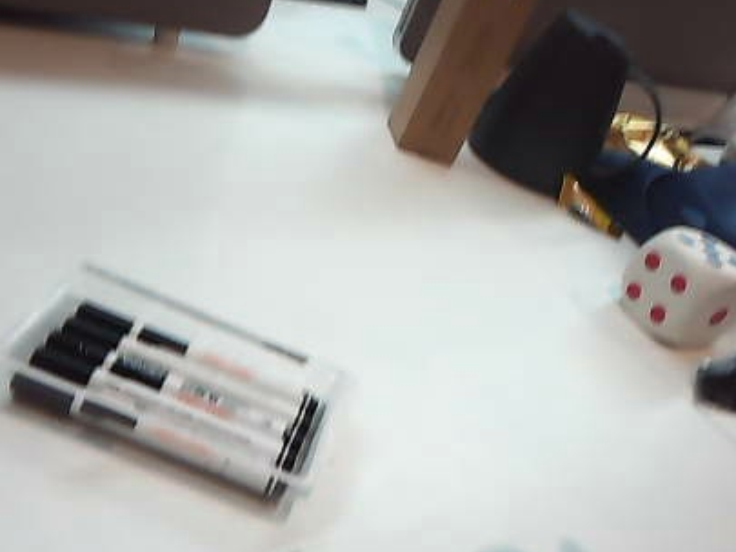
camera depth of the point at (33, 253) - 507 millimetres
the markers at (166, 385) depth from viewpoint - 430 millimetres
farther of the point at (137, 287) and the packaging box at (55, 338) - The point at (137, 287)
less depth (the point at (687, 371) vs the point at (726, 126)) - The point at (687, 371)
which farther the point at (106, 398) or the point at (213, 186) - The point at (213, 186)
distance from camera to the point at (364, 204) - 731 millimetres
